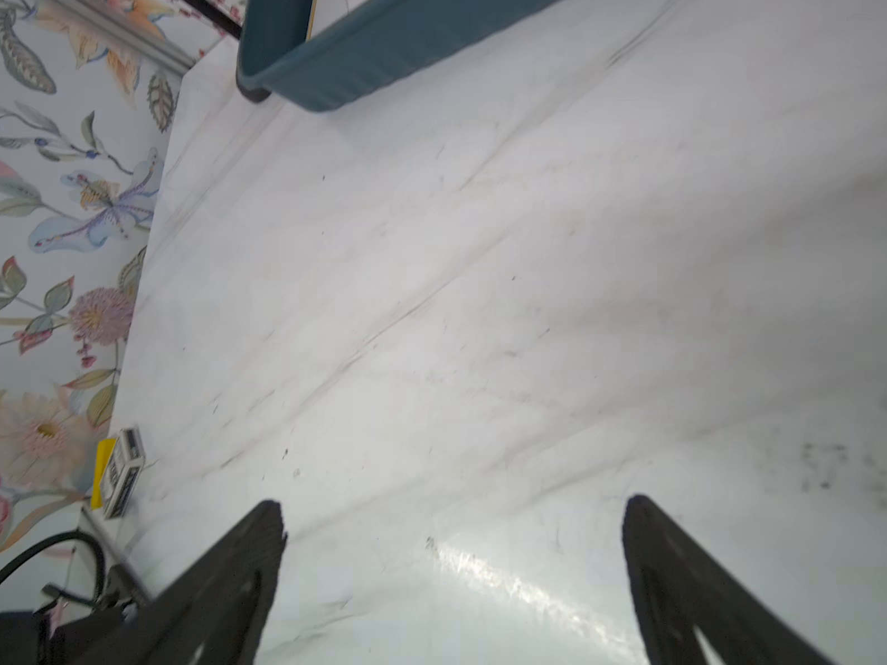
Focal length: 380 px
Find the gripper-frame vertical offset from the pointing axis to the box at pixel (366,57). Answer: up by 125 mm
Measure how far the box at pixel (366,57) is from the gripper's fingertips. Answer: around 303 mm
